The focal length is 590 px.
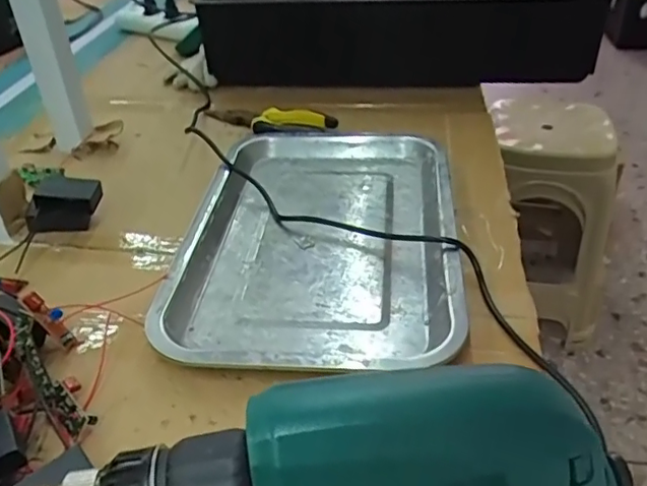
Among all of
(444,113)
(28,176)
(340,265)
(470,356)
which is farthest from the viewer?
(444,113)

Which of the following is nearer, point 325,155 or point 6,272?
point 6,272

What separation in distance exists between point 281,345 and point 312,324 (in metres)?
0.027

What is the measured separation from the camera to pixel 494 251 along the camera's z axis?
464 millimetres

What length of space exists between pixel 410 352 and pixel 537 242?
1.587m

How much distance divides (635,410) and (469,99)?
39.03 inches

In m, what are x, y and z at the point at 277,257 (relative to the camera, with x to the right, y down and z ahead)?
(-0.036, 0.012, 0.463)

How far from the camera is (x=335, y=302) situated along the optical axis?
0.420 meters

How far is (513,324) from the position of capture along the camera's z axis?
39.8 cm

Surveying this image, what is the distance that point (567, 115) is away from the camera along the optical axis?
4.604ft

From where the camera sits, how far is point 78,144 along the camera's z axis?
24.70 inches

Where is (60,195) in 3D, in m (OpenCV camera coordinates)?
(-0.220, -0.040, 0.492)

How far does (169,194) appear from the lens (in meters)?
0.561

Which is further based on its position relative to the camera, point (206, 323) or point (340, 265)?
point (340, 265)

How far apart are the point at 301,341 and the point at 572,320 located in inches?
48.43

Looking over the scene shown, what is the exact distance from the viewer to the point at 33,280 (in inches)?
18.19

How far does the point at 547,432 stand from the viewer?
0.463 ft

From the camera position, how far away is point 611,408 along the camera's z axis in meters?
1.318

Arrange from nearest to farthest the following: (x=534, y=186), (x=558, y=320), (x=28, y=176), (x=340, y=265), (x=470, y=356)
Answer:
(x=470, y=356) → (x=340, y=265) → (x=28, y=176) → (x=534, y=186) → (x=558, y=320)

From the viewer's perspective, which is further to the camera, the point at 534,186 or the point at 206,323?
the point at 534,186

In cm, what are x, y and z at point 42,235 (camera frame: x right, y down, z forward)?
(-24.1, -0.7, 50.3)

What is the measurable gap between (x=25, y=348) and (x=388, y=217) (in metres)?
0.294

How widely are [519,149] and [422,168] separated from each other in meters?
0.762
